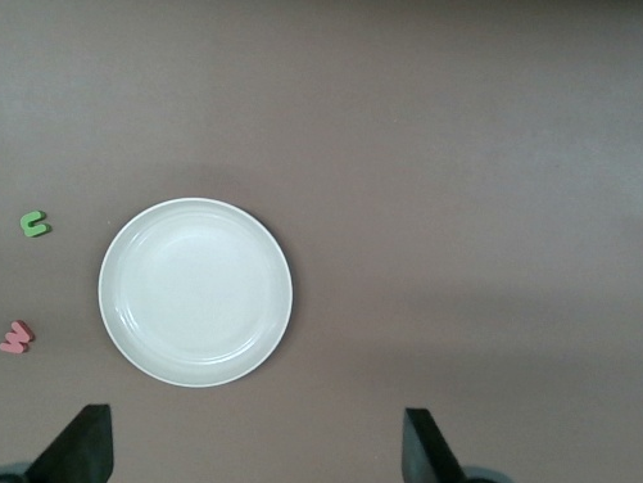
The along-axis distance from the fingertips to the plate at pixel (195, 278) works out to 36 centimetres.
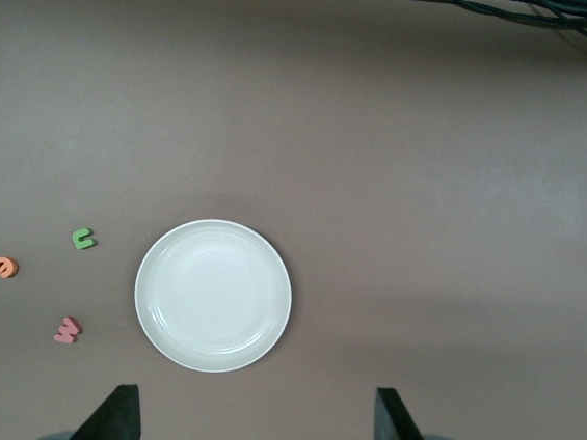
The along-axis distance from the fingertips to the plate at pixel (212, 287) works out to 36 centimetres.
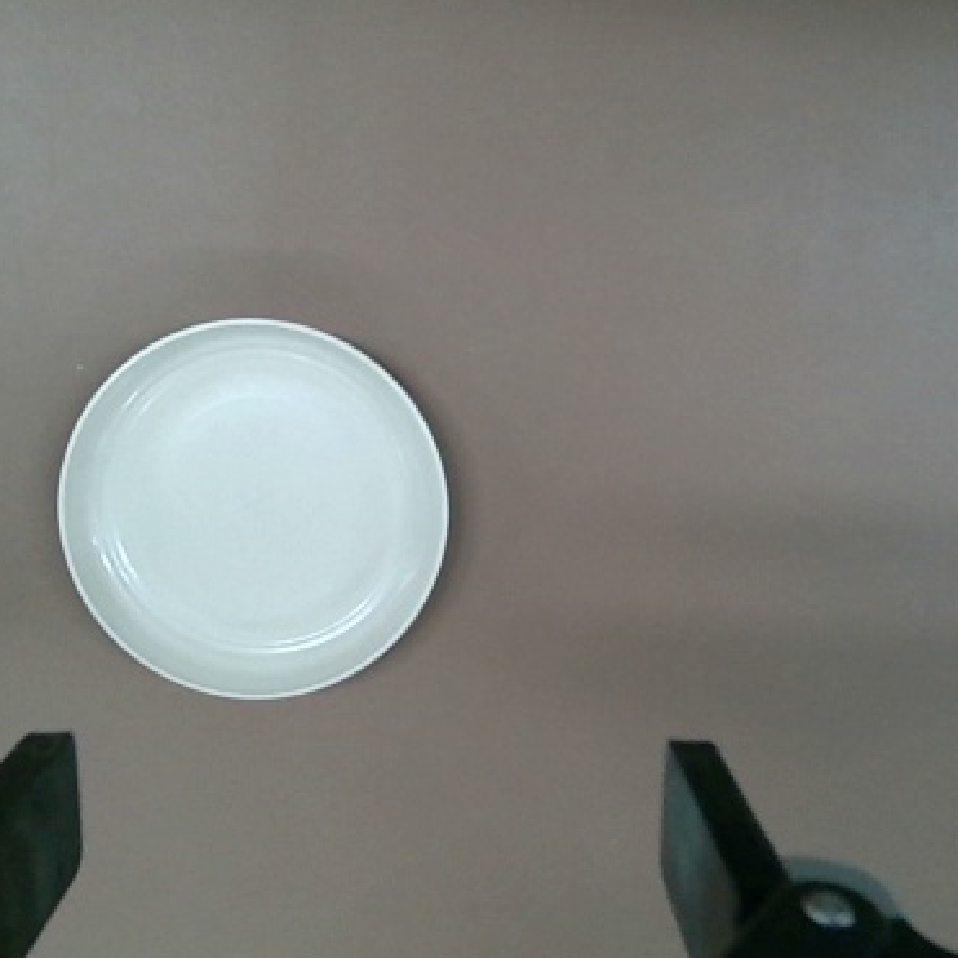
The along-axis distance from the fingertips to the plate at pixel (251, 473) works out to 36 centimetres.
